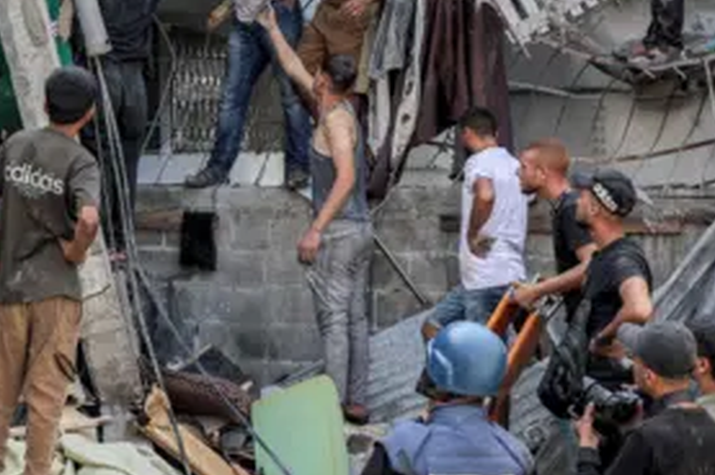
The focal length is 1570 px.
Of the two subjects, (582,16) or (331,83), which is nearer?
(331,83)

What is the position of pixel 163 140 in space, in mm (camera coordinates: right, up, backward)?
(-1350, 674, -10901)

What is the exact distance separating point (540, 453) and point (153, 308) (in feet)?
10.3

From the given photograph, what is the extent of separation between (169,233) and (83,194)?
459cm

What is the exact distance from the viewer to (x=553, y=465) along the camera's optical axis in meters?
7.42

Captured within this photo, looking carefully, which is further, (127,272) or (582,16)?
(582,16)

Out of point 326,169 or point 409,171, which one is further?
point 409,171

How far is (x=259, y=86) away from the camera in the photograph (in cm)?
1088

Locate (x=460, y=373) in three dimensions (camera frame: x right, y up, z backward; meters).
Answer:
(0.29, -0.38, -4.52)

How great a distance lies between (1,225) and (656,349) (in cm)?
245

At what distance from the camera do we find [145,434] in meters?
7.26

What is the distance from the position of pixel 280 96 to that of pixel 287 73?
103 cm

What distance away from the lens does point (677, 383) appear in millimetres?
4902

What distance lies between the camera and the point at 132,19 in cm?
874

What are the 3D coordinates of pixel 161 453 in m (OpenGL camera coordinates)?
(-0.90, -0.99, -7.26)

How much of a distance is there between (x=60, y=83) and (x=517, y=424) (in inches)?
131

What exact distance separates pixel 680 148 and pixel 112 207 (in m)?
3.69

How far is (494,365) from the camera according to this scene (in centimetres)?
452

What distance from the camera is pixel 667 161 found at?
33.8ft

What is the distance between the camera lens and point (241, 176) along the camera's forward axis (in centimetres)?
1018

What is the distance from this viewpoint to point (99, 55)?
8.08 meters
